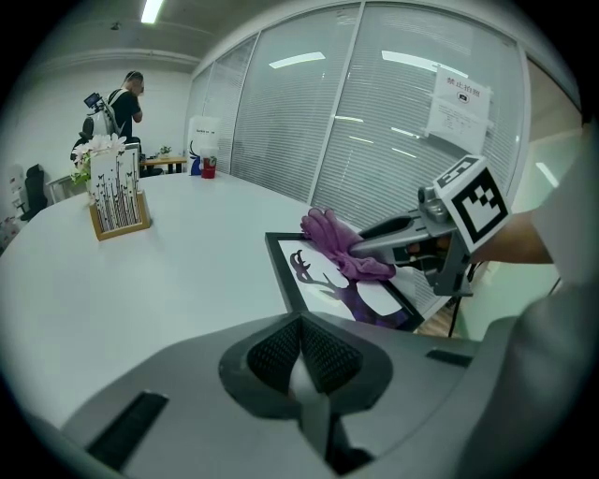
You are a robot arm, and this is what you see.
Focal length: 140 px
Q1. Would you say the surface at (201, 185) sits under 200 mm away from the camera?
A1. no

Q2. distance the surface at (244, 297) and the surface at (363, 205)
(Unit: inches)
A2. ~34.0 in

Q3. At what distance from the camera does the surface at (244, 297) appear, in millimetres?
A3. ~128 mm

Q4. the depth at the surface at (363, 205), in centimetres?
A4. ~81.5 cm

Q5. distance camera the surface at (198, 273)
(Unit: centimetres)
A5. ~13.6 cm

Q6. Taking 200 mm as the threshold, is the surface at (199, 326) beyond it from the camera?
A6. no

